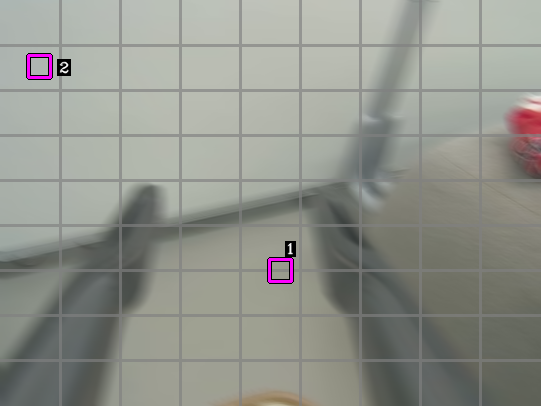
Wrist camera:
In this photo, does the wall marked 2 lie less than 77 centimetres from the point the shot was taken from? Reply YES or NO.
YES
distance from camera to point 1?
73.6 centimetres
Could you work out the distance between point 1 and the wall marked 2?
52.8 centimetres
